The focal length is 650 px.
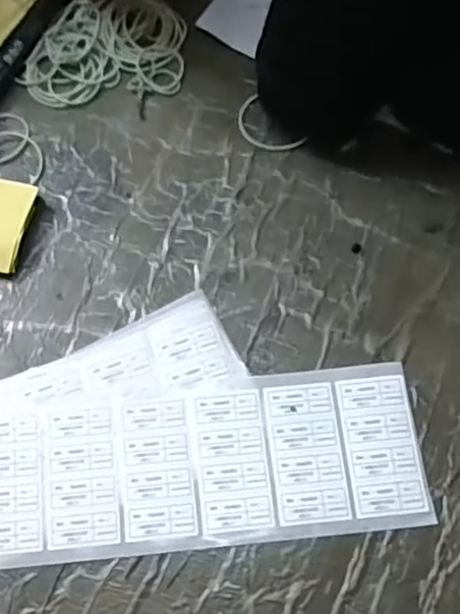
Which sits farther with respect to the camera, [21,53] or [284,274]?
[21,53]

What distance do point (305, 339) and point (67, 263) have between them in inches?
6.22

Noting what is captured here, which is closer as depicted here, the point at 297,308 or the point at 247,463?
the point at 247,463

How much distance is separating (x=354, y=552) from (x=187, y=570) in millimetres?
92

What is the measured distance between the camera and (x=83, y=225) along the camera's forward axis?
42.8 centimetres

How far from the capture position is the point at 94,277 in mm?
414

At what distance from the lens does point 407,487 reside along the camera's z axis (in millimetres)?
359

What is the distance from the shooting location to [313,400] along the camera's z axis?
0.38 m

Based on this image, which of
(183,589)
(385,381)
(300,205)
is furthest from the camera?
(300,205)

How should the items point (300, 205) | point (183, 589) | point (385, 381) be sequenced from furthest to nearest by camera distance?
point (300, 205)
point (385, 381)
point (183, 589)

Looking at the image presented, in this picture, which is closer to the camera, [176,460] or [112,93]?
[176,460]

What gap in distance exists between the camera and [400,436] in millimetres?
371

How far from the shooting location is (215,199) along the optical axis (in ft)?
1.43

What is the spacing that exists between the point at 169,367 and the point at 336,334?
10.3cm

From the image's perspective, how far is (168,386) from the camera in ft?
1.25

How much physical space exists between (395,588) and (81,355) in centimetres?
22.2

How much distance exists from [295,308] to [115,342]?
0.11m

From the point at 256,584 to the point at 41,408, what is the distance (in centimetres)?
15.9

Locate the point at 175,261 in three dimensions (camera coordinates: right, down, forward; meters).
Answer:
(-0.035, -0.028, 0.417)

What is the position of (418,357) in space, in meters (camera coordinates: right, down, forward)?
(0.112, 0.031, 0.392)

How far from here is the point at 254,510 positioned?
1.157ft

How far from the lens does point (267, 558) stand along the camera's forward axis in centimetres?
34.2

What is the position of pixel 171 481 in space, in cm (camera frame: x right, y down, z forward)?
(-3.3, 9.9, 35.9)
